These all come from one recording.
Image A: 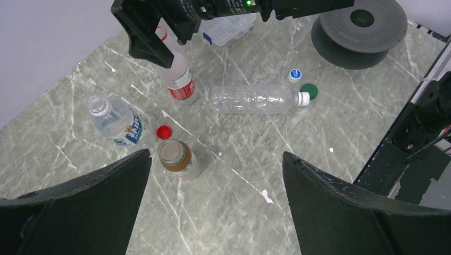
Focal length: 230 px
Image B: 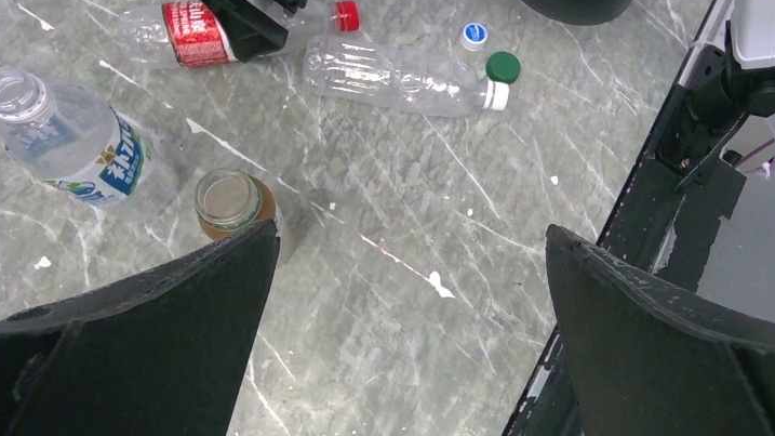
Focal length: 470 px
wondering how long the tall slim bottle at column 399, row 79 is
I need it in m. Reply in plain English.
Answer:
A ruler laid along the tall slim bottle at column 399, row 79 would read about 0.218 metres.
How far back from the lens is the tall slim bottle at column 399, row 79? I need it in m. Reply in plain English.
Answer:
The tall slim bottle at column 399, row 79 lies at roughly 0.508 metres from the camera.
